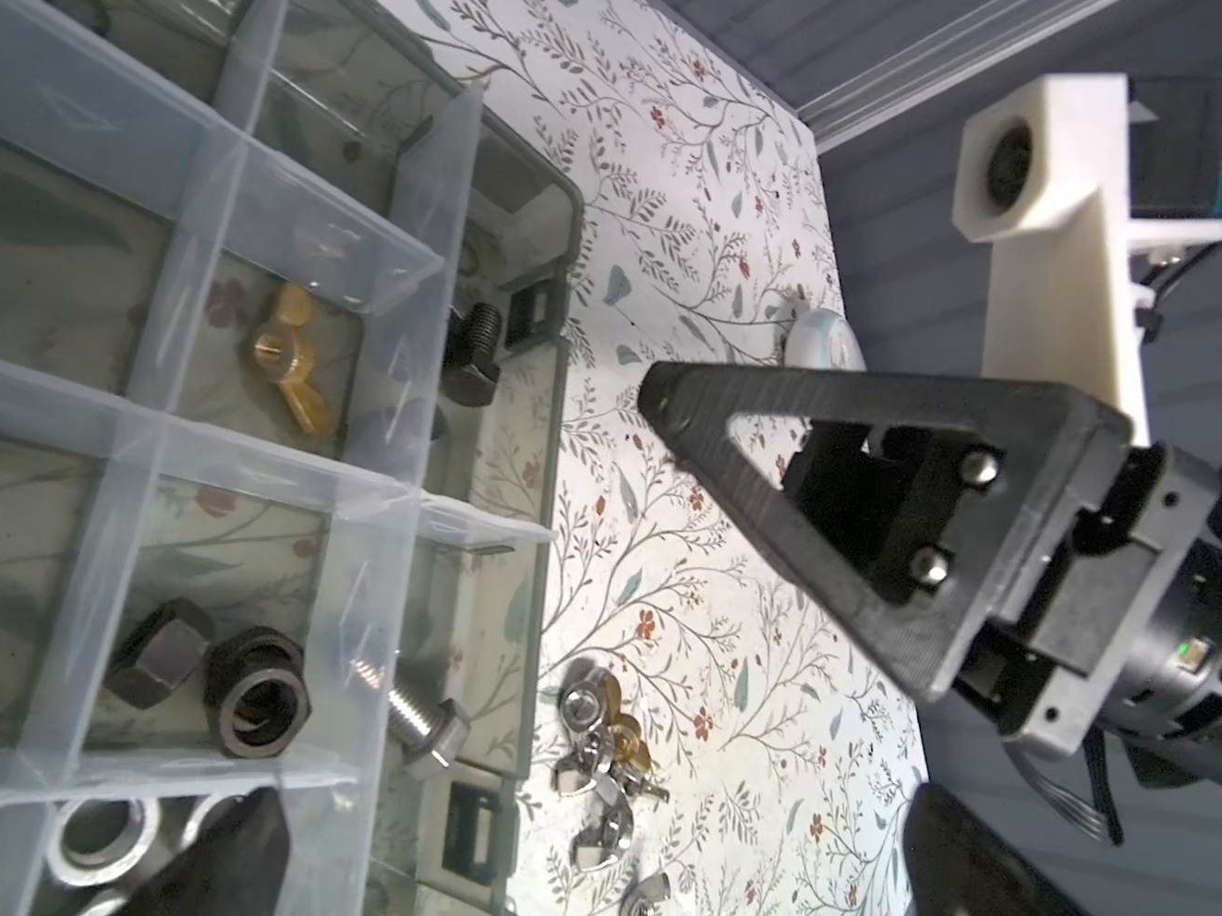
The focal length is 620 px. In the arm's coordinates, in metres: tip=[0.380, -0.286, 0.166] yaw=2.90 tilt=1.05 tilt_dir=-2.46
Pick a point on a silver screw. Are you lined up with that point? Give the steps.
Silver screw: at (978, 467)
Where the gripper would land if lowered vertically: (321, 767)
Offset right in the image ≈ 0.064 m
Offset up in the image ≈ 0.057 m
Image right, in the arm's axes = (cos(yaw), sin(yaw)) = (cos(2.90), sin(2.90)) = (-0.971, 0.239)
Image up, in the arm's axes = (-sin(yaw), cos(yaw)) = (-0.239, -0.971)
Move = offset right · image right + offset up · image up = 0.064 · (-0.971, 0.239) + 0.057 · (-0.239, -0.971) = (-0.076, -0.040) m
Target = tip + move = (0.380, -0.286) + (-0.076, -0.040) = (0.304, -0.326) m
Length of the move = √((-0.076)² + (-0.040)²) = 0.086 m
Lined up (within 0.02 m)? 0.086 ≥ 0.02, so no
